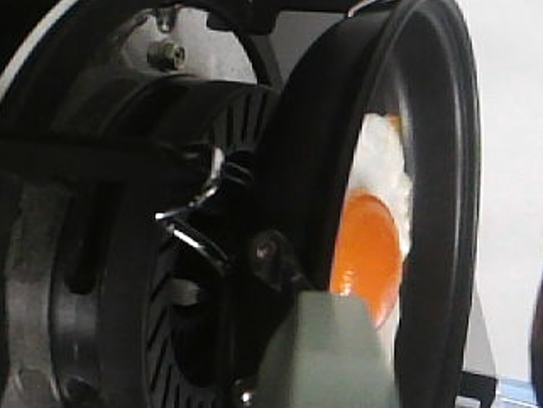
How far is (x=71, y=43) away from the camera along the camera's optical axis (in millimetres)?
194

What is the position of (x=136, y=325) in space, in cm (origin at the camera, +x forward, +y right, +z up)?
(20.4, -3.2, -2.9)

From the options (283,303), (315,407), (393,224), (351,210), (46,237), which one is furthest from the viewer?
(393,224)

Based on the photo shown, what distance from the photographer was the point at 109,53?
0.209 metres

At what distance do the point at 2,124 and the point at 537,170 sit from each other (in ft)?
1.754

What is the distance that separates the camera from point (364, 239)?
22.7 cm

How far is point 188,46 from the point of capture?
244 millimetres

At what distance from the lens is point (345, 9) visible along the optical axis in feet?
0.846

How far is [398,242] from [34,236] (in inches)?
4.04

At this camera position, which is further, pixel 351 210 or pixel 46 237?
pixel 351 210

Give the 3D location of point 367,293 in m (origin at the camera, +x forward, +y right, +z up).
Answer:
(0.225, 0.026, -0.024)

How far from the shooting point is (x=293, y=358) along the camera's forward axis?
0.096 meters

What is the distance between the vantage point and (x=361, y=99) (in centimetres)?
17.9

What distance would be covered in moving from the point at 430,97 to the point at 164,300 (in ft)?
0.368

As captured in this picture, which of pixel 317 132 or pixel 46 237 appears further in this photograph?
pixel 46 237

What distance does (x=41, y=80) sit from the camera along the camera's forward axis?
0.185 m

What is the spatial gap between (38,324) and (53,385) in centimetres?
1.8

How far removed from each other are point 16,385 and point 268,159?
3.19 inches

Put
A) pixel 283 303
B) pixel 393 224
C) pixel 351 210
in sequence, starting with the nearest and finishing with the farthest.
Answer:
pixel 283 303
pixel 351 210
pixel 393 224

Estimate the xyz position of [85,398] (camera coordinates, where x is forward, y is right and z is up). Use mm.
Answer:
(216, -47, -48)

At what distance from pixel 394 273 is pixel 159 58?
9.1 centimetres

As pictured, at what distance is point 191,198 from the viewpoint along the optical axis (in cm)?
16.0

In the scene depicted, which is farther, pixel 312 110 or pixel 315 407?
pixel 312 110
